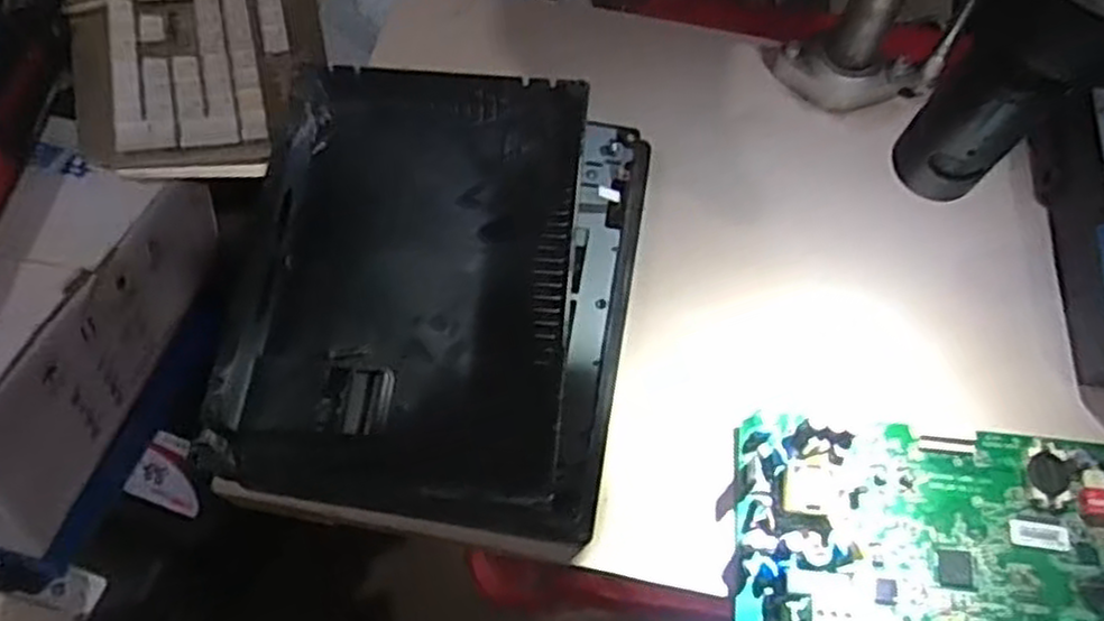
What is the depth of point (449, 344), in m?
0.341
